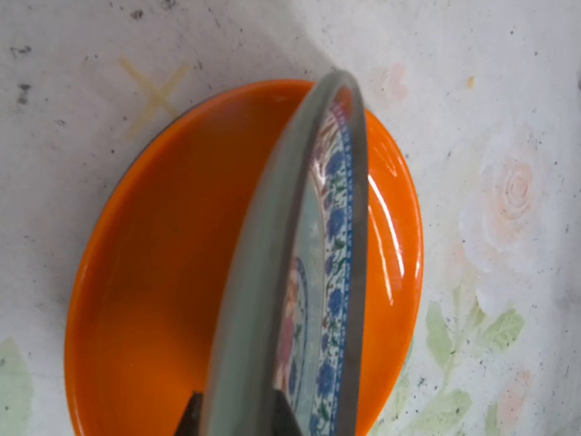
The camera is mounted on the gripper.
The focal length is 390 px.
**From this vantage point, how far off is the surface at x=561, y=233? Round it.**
The surface at x=561, y=233 sits about 0.33 m away.

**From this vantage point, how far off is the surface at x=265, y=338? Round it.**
The surface at x=265, y=338 sits about 0.08 m away.

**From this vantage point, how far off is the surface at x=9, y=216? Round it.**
The surface at x=9, y=216 sits about 0.11 m away.

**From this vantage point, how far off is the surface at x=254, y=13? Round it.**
The surface at x=254, y=13 sits about 0.14 m away.

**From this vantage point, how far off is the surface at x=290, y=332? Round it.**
The surface at x=290, y=332 sits about 0.13 m away.

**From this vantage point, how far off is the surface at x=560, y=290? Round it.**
The surface at x=560, y=290 sits about 0.35 m away.

